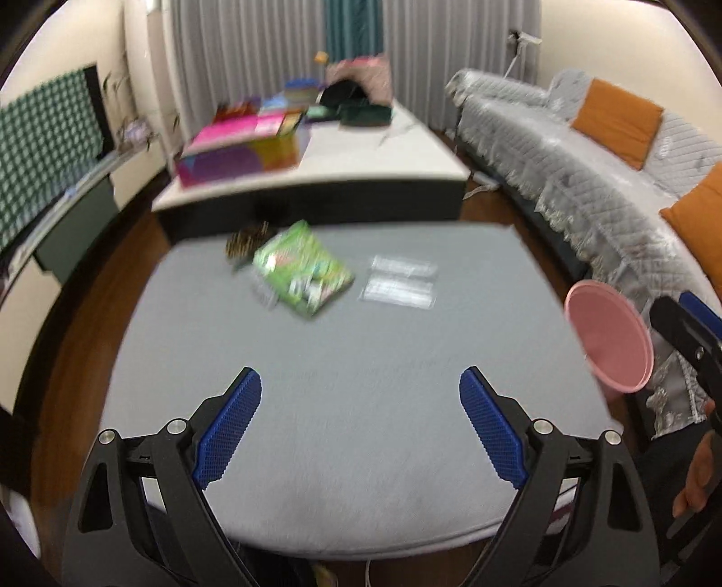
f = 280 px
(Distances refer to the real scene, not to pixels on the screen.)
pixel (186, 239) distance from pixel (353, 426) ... 47 cm
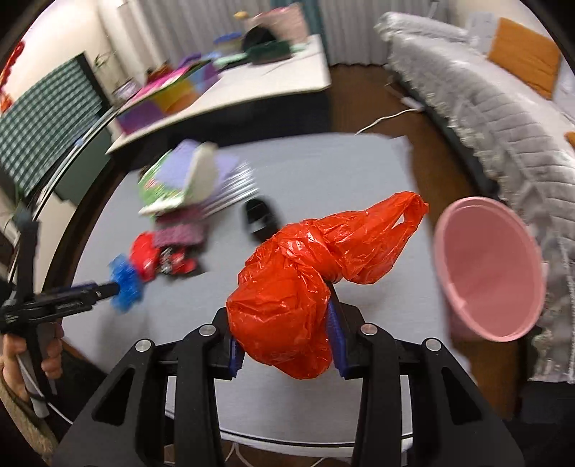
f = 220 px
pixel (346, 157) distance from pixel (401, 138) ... 20 cm
